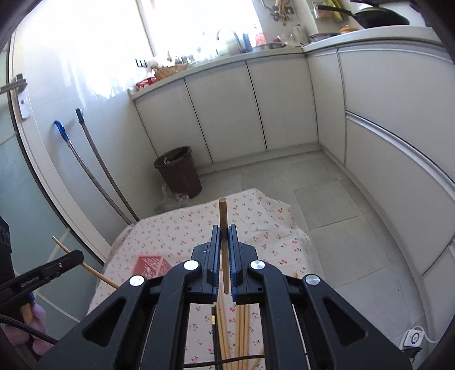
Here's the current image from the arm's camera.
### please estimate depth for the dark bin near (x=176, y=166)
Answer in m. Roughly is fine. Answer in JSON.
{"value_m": 1.00}

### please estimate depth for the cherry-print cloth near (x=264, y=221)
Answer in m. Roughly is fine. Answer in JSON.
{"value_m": 0.46}

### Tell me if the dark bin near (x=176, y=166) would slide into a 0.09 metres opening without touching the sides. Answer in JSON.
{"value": false}

